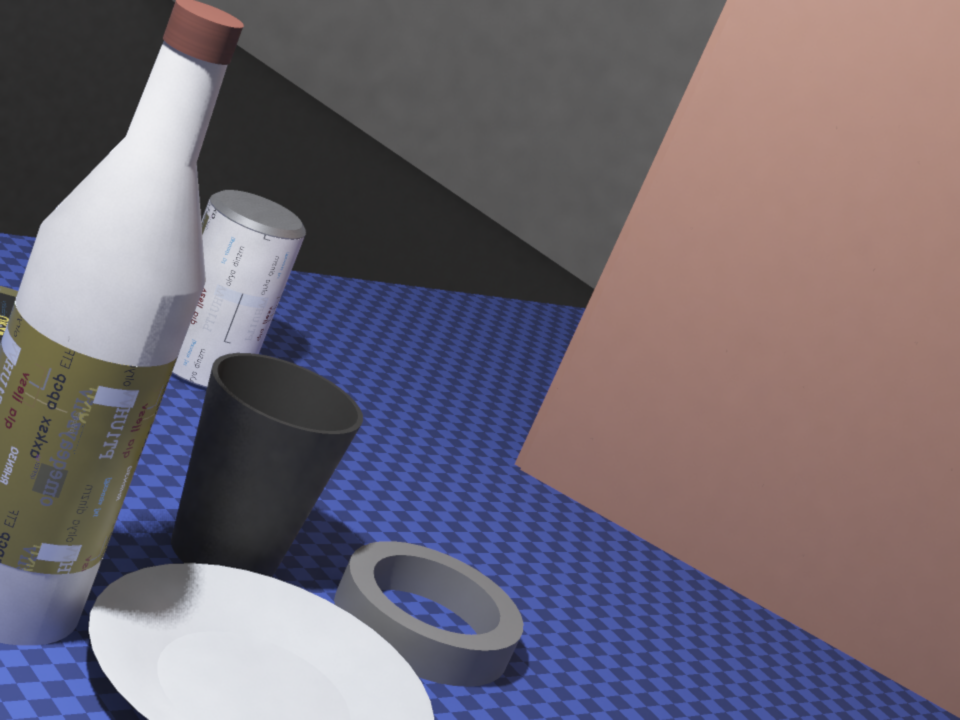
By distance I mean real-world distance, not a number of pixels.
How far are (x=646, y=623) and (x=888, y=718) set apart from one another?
0.556 ft

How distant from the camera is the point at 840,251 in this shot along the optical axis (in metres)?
1.116

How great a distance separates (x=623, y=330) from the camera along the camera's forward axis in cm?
118.1

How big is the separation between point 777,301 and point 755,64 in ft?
0.513

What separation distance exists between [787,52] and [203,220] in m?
0.394

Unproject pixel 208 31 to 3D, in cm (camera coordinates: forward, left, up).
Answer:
(71.3, 11.3, 13.7)

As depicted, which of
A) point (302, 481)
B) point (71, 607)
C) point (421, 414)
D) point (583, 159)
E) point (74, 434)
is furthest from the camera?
point (583, 159)

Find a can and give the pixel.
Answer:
[238, 279]

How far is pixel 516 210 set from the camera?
4.960 metres

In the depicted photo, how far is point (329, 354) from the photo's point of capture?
128.3cm

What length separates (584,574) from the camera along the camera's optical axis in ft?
3.639

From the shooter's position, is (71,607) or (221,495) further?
(221,495)

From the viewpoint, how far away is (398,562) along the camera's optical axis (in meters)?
0.976

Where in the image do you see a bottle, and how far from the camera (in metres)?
(102, 335), 0.735 metres

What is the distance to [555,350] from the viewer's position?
4.956ft

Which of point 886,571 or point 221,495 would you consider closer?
point 221,495

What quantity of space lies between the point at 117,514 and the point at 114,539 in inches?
4.64

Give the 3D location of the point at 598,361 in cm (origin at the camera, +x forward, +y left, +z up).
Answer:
(119.1, -8.3, -0.1)

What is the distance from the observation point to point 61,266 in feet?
2.393
